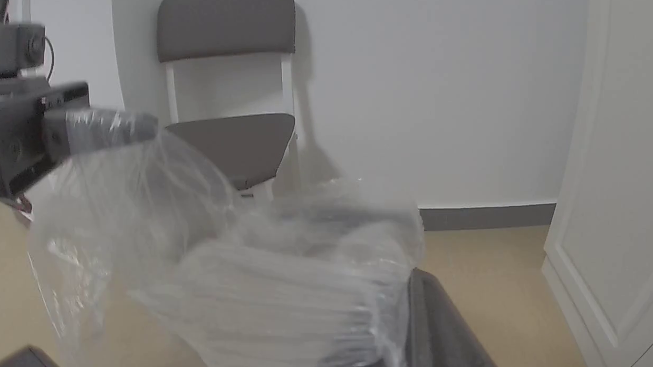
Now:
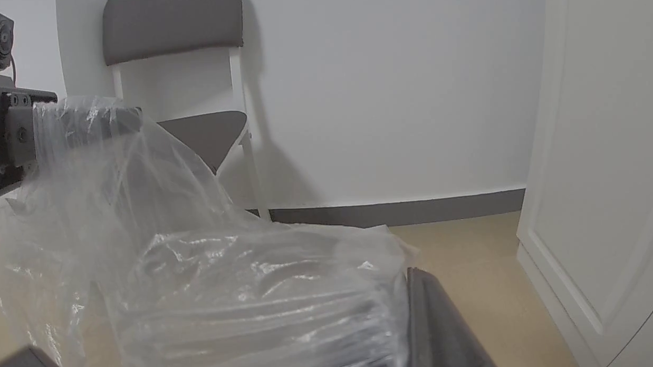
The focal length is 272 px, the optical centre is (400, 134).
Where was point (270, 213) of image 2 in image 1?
[308, 210]
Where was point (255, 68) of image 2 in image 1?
[304, 74]
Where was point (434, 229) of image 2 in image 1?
[463, 236]
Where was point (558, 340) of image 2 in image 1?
[574, 351]
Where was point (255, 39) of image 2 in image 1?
[306, 46]
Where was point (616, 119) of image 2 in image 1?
[646, 147]
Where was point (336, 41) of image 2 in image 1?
[383, 52]
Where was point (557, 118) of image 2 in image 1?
[591, 139]
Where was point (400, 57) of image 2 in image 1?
[443, 71]
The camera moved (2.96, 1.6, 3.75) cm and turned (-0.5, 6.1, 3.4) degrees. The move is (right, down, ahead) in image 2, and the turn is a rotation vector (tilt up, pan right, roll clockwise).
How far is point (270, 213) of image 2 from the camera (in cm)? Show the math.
In image 1: (308, 210)
Lens distortion: too large to triangulate
Depth by eye ≈ 80.1 cm
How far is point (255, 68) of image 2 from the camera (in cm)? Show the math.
In image 1: (304, 74)
Lens distortion: too large to triangulate
Depth by eye ≈ 66.4 cm
